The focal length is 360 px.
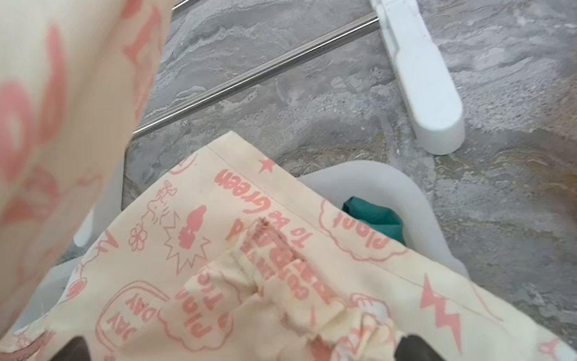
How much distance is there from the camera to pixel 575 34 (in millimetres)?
291

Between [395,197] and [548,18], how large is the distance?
0.22 m

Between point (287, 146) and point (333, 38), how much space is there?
0.12 meters

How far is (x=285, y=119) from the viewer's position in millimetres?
373

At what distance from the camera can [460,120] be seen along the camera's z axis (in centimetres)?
26.8

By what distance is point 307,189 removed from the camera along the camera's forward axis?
0.687ft

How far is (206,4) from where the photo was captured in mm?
484

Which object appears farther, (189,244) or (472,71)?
(472,71)

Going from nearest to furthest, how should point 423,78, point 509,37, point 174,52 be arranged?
point 423,78, point 509,37, point 174,52

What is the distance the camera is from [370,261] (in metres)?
0.19

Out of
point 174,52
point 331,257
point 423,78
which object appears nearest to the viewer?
point 331,257

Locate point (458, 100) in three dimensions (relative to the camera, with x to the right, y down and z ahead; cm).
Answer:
(11.8, -5.4, 26.7)

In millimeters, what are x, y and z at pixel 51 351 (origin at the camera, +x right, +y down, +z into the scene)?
(-125, 83, 184)

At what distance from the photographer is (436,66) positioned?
280mm

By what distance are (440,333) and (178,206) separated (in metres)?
0.15

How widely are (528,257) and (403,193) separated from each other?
122 millimetres

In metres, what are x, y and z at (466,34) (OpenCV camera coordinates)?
(0.151, -0.118, 0.324)

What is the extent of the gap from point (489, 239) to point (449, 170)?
2.10 inches

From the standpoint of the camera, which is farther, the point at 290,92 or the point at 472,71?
the point at 290,92

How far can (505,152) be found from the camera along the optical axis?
287mm

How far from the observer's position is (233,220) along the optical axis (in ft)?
0.69

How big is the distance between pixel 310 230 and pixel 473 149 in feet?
0.55
